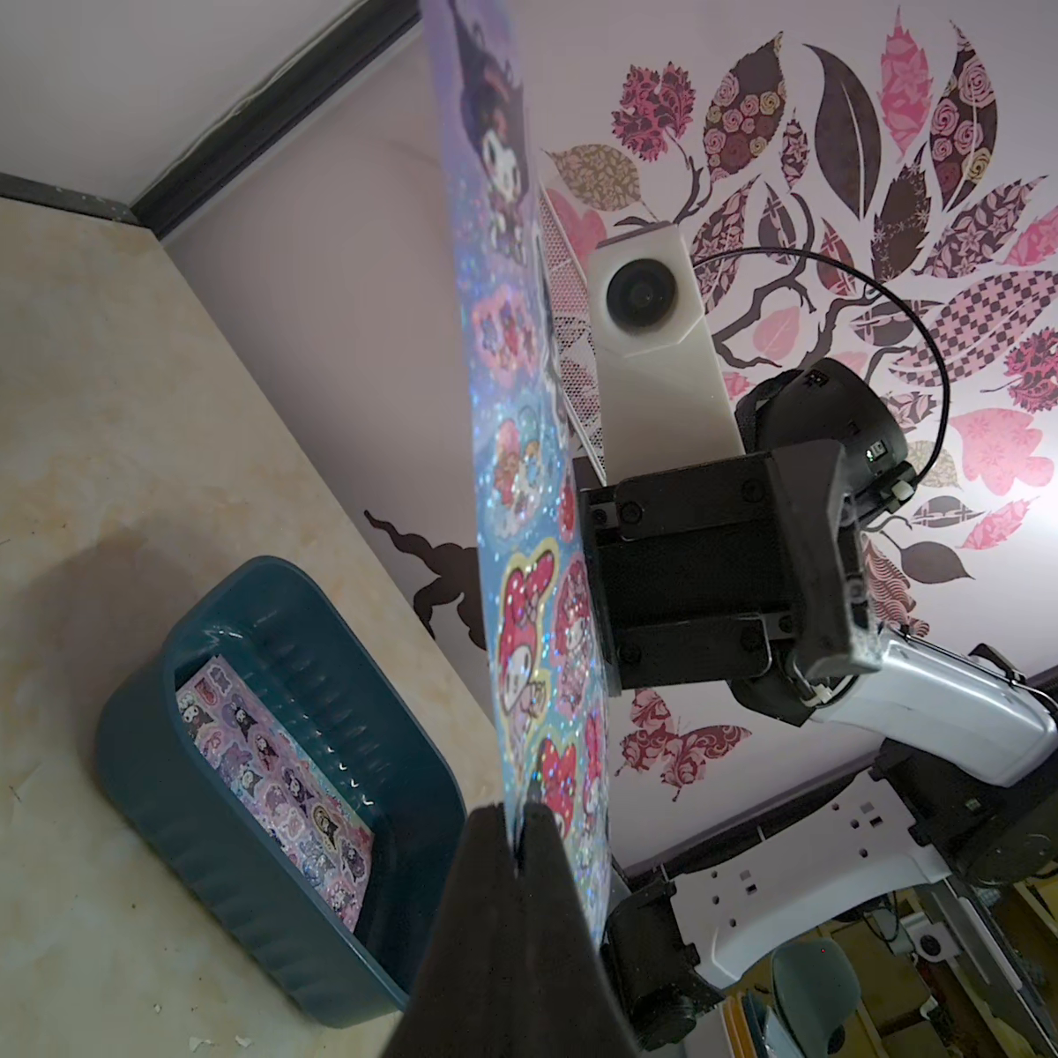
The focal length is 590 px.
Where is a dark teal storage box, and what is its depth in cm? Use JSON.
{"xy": [269, 622], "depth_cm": 40.8}
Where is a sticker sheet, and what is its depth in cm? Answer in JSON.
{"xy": [240, 736], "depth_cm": 35.6}
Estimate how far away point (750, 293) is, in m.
0.665
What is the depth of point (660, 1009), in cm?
45.5
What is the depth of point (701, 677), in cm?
20.0
